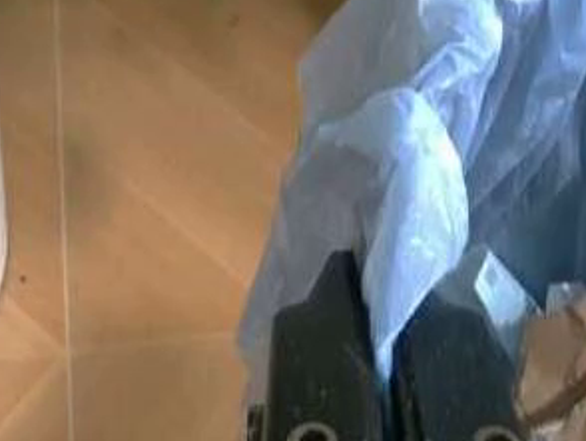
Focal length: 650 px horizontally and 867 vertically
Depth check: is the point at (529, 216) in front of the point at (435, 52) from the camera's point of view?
no
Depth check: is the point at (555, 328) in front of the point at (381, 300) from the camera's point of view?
no
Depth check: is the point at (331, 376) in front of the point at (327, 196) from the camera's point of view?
yes
